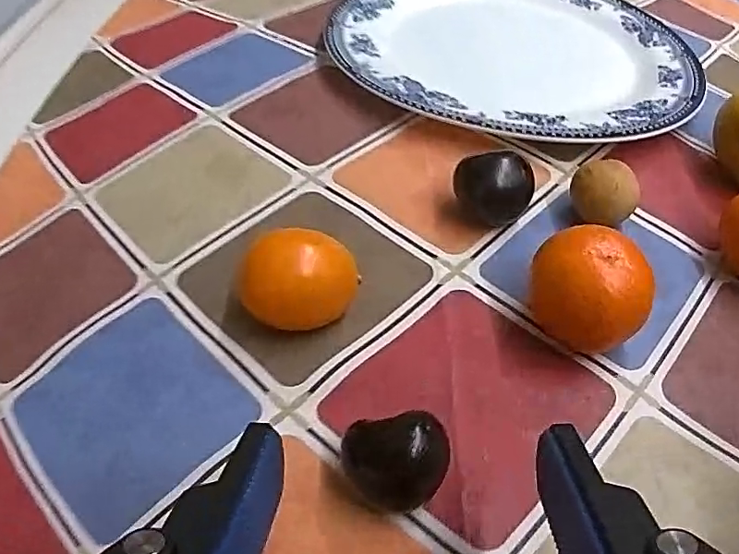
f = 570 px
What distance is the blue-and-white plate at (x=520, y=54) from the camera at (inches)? 11.8
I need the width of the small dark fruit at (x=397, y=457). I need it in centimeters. 2.7
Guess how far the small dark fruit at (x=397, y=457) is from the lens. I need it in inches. 5.3
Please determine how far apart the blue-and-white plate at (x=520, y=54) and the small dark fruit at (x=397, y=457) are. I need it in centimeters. 25.0
